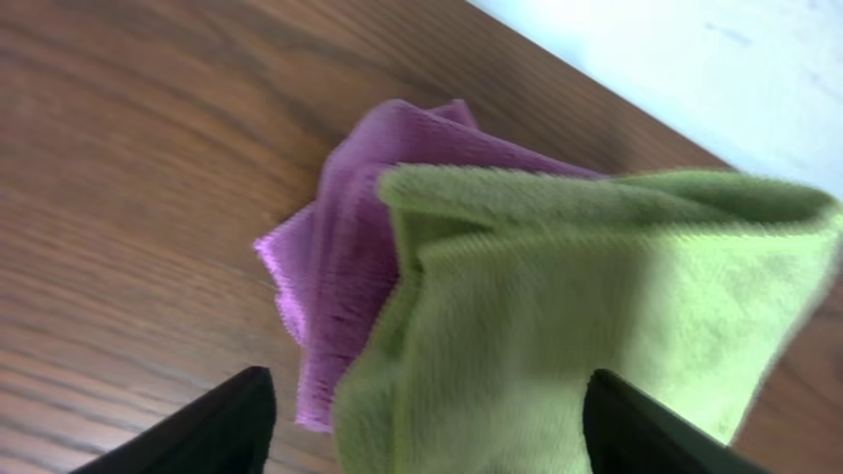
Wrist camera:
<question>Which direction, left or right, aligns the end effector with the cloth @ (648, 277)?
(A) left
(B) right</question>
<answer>(B)</answer>
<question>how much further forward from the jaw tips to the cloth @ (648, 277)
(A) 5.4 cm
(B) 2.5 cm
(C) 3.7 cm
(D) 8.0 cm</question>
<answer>(B)</answer>
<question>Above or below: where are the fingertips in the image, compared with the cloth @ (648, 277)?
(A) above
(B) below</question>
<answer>(B)</answer>
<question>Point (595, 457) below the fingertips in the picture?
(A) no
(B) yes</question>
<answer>(B)</answer>
